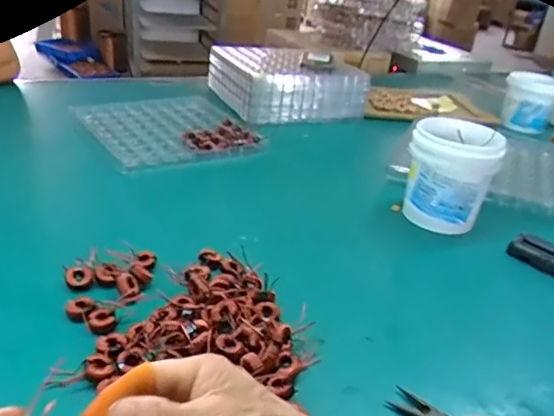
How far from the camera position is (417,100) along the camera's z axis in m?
1.31

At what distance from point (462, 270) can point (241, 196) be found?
370 mm

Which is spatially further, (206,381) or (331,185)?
(331,185)

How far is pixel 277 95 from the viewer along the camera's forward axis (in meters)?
1.06

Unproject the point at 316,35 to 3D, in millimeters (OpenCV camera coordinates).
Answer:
(133, -581, 1757)

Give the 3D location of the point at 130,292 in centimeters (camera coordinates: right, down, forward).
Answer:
(-15.0, 8.6, 53.4)

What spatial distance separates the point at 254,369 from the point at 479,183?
1.401 feet

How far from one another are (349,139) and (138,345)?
71.4 centimetres

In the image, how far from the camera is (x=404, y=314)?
0.85 meters

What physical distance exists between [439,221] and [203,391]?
0.52 metres

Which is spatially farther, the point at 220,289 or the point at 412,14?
the point at 412,14

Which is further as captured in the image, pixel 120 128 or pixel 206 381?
pixel 120 128

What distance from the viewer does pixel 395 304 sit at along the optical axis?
84.6 cm

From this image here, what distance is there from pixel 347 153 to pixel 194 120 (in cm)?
30.3

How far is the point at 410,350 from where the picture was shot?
869mm

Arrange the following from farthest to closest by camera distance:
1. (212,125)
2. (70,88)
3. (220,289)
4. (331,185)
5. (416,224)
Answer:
(70,88)
(212,125)
(331,185)
(416,224)
(220,289)

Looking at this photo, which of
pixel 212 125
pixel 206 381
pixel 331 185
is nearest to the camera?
pixel 206 381

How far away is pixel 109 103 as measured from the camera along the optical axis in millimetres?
1049

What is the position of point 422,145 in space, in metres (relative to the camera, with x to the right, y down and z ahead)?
(0.200, -0.085, 0.716)

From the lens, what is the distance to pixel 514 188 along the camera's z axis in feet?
2.98

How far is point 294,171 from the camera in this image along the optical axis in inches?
36.36

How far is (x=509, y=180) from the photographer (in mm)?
905

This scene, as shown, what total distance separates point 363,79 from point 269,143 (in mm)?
297
